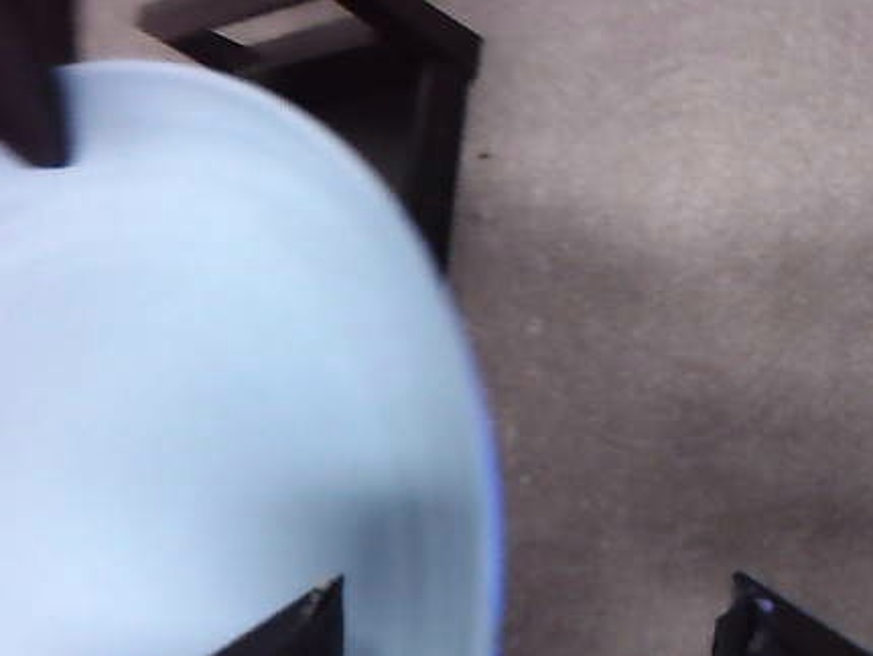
The planar move that aligns the end effector with the blue plate @ (137,382) is 3.1 inches to the left and 0.6 inches up.
To bring the tool in line with the squared loop handle @ (380,55), nudge it left.
Measured from the camera, the squared loop handle @ (380,55) is 14.3 inches away.
In the pointing direction, the distance still to close between the jaws and the blue plate @ (137,382) is 2.2 inches.
In tool coordinates, the vertical delta from the gripper's pointing axis to the squared loop handle @ (380,55) is 3.1 inches up.
